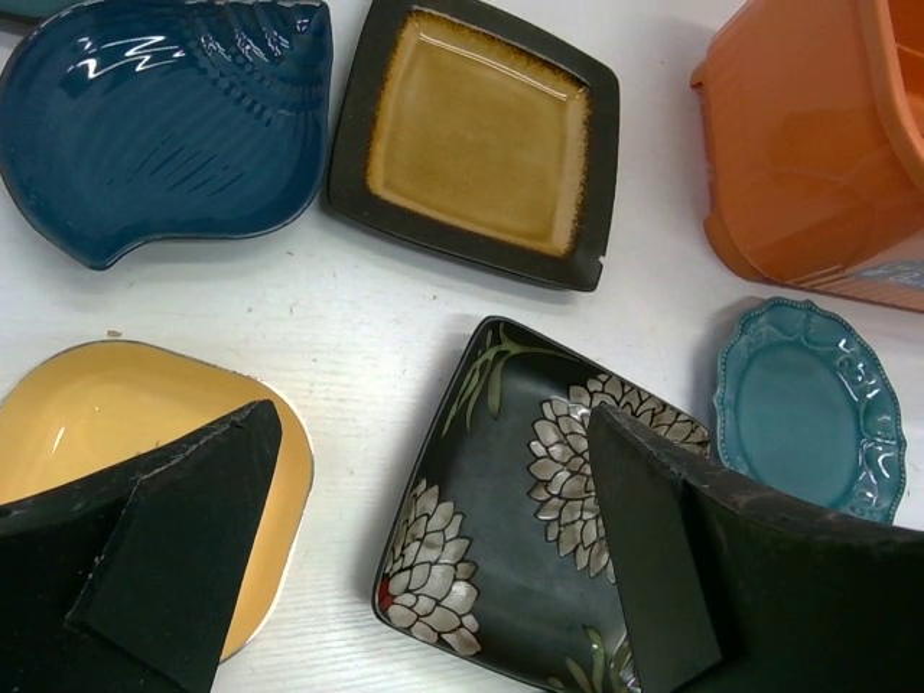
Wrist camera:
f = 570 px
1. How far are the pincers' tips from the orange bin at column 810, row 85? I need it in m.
around 0.378 m
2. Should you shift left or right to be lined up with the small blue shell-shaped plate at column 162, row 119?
left
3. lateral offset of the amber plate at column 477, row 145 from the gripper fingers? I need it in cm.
right: 2.2 cm
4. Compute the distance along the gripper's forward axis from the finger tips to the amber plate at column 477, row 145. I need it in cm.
around 28.5 cm
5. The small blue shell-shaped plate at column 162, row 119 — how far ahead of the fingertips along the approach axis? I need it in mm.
around 218 mm
